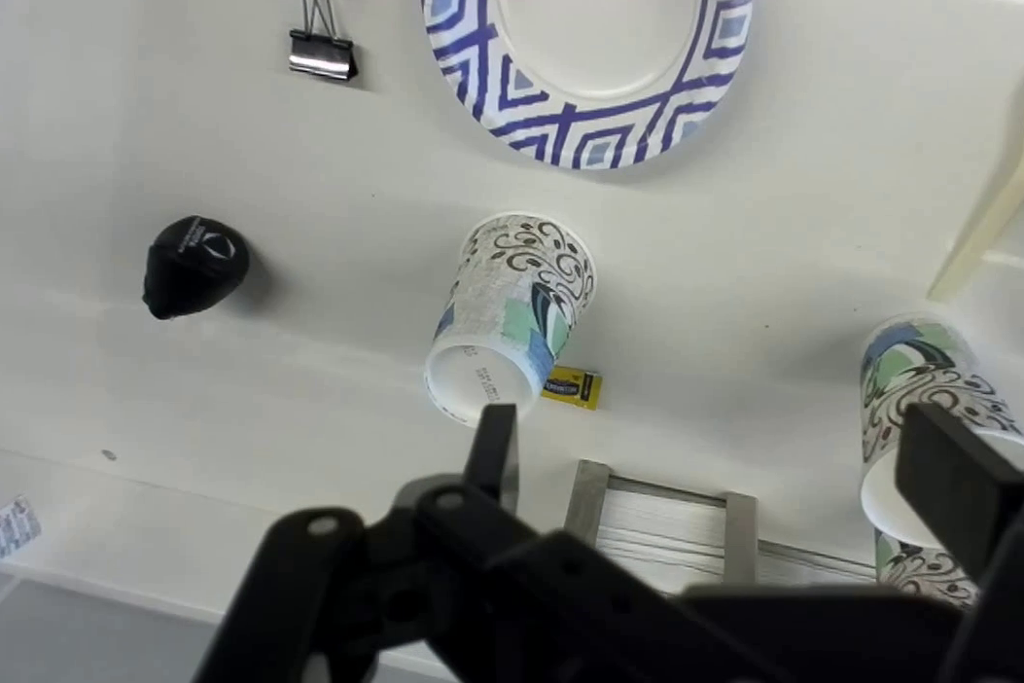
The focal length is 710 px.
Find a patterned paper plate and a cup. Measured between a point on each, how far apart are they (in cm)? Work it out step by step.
Patterned paper plate: at (588, 66), depth ≈ 36.4 cm
Cup: at (523, 287), depth ≈ 37.9 cm
Difference across the image ≈ 11.7 cm
Depth difference = 37.9 − 36.4 = 1.5 cm
Distance = √(difference across the image² + depth difference²) = √(11.7² + 1.5²) = 11.8 cm
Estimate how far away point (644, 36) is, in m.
0.35
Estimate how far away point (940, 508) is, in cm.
14.2
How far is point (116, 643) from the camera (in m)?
0.58
